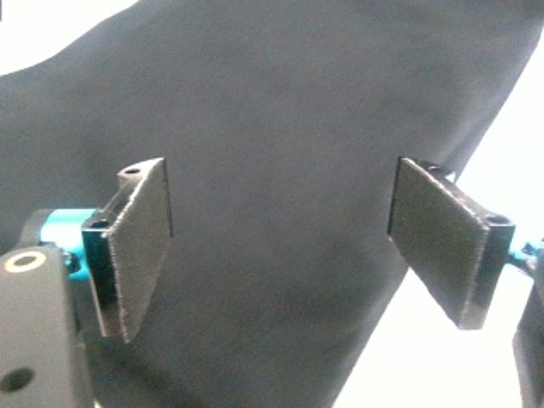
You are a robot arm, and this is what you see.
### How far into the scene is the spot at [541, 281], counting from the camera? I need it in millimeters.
about 71mm

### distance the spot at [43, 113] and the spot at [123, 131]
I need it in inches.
about 2.3in

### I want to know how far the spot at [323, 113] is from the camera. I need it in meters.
about 0.229m

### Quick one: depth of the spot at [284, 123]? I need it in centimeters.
about 22.6cm

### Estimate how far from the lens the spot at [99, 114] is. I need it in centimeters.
about 23.4cm

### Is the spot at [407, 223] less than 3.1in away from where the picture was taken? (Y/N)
N

